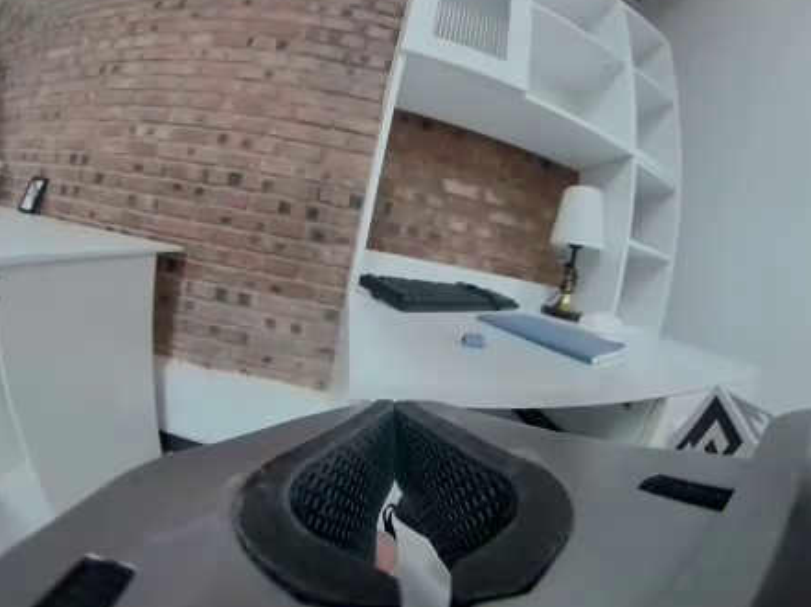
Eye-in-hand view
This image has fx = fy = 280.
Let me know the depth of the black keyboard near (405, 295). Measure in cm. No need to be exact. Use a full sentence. The depth of the black keyboard near (405, 295) is 45 cm.
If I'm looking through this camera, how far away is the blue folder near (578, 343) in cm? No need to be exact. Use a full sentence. The blue folder near (578, 343) has a depth from the camera of 36 cm.
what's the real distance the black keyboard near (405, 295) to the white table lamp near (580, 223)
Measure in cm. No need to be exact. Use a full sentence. The estimated distance from the white table lamp near (580, 223) to the black keyboard near (405, 295) is 56 cm.
